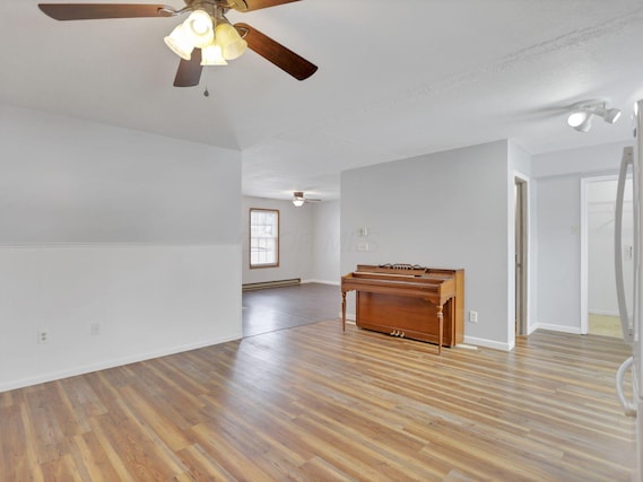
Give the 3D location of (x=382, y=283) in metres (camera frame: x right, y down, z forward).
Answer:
(0.73, 0.52, 4.16)

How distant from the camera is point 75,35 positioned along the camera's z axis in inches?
72.9

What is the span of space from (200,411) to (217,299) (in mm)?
1783

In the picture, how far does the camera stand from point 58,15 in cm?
133

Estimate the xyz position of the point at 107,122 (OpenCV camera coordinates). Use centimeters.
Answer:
(-203, -112, 317)

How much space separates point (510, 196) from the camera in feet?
12.5

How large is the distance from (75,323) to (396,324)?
346cm

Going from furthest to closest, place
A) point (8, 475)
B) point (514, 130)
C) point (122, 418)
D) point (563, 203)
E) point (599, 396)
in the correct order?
point (563, 203) → point (514, 130) → point (599, 396) → point (122, 418) → point (8, 475)

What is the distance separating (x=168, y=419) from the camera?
7.56 feet

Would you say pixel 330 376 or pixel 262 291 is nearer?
pixel 330 376

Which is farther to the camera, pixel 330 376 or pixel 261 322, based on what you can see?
pixel 261 322

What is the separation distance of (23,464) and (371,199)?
4.35m

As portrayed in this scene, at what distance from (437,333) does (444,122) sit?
2.29 m

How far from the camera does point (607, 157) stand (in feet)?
13.6

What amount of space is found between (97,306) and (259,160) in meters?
2.78

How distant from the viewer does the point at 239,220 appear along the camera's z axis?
428 cm

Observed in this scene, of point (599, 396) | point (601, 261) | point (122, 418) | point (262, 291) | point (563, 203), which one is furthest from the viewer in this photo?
point (262, 291)

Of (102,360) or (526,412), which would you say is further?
(102,360)

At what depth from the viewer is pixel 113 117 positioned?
3.06 meters

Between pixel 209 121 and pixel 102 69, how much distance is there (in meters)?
1.06

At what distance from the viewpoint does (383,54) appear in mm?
2106

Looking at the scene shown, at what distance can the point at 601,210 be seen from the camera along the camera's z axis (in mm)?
5627

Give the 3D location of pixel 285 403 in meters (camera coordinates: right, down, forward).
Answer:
(-0.27, 1.22, 2.55)
